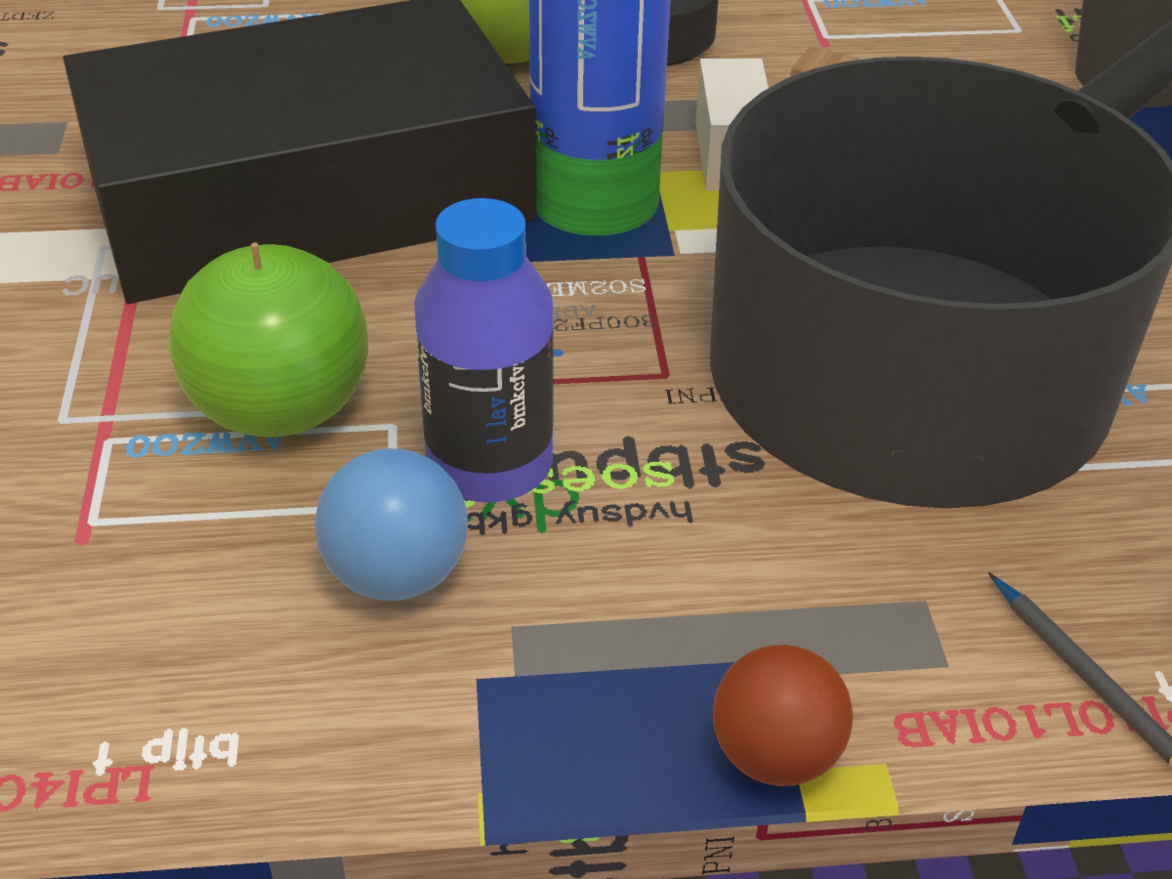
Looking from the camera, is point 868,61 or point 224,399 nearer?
point 224,399

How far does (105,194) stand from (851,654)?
345 millimetres

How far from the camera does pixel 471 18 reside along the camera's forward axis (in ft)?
2.360

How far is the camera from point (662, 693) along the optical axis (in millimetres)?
501

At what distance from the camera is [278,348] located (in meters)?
0.544

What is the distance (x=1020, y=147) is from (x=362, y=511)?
1.059 ft

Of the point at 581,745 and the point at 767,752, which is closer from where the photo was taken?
the point at 767,752

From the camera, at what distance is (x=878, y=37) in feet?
2.746

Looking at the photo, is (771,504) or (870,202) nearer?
(771,504)

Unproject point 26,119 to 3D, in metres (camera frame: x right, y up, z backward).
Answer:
(-0.279, 0.160, -0.760)

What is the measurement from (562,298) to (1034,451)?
21.3cm

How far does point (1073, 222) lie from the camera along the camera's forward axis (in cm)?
63.1

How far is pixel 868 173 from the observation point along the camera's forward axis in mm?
658

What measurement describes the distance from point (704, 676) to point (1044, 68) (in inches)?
18.18

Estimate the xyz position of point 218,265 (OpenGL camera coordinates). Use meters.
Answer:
(-0.135, 0.064, -0.562)

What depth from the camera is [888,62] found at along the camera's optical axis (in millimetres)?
624

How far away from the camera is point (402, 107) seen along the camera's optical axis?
0.658m
